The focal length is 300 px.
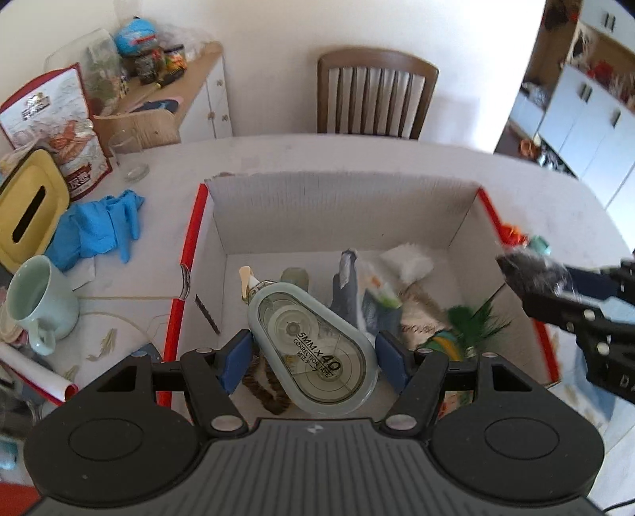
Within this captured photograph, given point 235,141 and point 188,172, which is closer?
point 188,172

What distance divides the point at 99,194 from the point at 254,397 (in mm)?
425

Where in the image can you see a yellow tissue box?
(28,206)

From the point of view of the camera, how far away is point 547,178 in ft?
1.628

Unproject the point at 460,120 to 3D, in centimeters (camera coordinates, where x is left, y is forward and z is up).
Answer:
(-68.4, 114.7, 67.0)

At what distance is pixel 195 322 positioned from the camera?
21.2 centimetres

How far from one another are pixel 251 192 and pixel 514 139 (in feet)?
9.672

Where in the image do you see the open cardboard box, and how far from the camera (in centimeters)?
[341,206], 29.3 centimeters

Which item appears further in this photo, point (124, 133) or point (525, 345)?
point (124, 133)

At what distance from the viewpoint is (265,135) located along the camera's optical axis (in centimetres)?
48.9

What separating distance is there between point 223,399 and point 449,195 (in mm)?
287

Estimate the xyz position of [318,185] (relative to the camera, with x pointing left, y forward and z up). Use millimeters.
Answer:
(-4, 271, 74)

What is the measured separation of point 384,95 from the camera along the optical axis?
3.218 ft

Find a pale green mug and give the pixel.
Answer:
(40,298)

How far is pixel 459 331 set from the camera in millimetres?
261

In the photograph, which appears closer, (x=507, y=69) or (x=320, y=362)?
(x=320, y=362)

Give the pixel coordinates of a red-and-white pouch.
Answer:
(56,127)

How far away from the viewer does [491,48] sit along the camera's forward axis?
0.821 metres

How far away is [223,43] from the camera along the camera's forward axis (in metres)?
0.797

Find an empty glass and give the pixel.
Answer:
(129, 153)

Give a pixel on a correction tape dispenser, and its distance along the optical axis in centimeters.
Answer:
(314,349), 14.7 centimeters

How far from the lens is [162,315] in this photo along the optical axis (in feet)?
0.954

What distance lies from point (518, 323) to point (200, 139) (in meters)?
0.721
